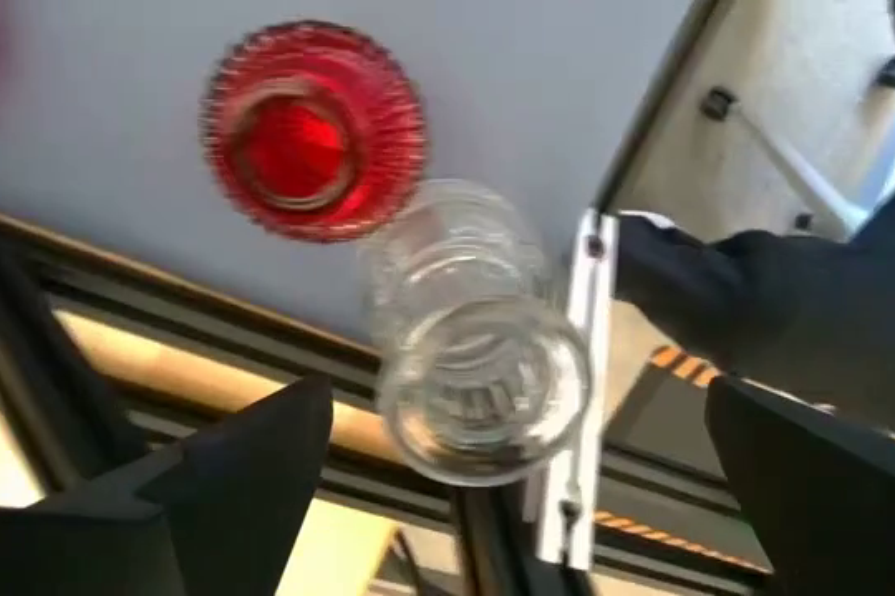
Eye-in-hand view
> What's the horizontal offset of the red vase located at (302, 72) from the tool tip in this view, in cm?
Just about 5cm to the left.
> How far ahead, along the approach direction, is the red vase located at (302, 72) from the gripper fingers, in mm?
It's 38mm.
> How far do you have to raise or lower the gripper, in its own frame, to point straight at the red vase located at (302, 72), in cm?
Move 6cm up.
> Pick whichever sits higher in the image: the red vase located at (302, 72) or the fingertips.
The red vase located at (302, 72) is higher in the image.
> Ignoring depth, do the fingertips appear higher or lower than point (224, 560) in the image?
The fingertips are higher in the image.
